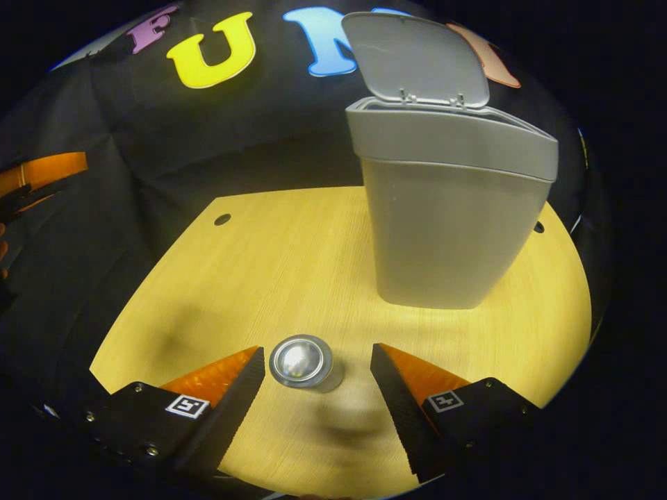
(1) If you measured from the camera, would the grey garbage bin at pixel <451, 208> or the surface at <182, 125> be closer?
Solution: the grey garbage bin at pixel <451, 208>
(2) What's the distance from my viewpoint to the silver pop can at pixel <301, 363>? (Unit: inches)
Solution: roughly 6.0 in
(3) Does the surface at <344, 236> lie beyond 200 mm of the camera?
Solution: yes
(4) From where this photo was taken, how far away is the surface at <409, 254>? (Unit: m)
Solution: roughly 0.210 m
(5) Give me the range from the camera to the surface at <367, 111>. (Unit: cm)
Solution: roughly 11.6 cm
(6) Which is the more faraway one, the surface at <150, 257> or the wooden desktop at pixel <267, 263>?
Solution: the surface at <150, 257>
